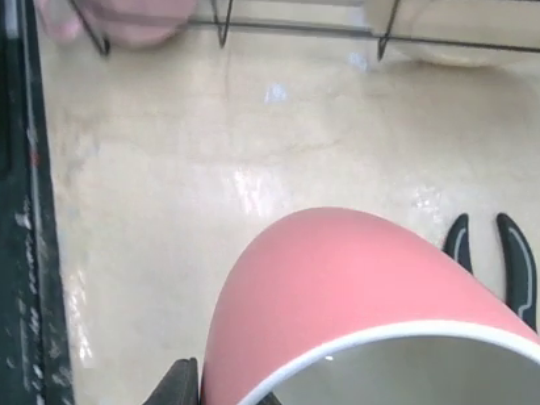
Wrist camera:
- point (518, 375) camera distance: 13.0 cm.
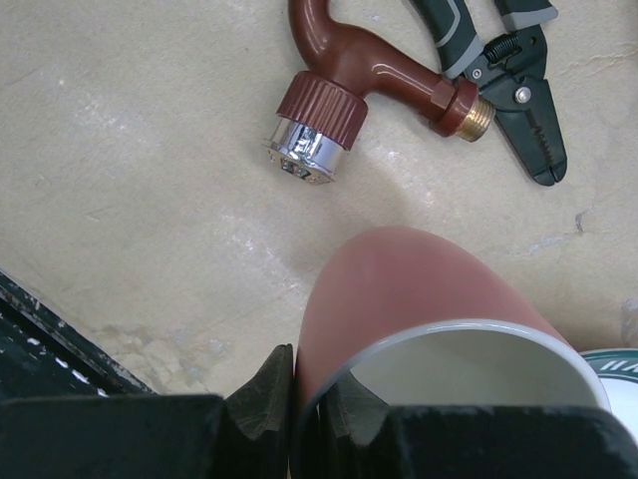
- point (522, 279) camera distance: 24.8 cm.
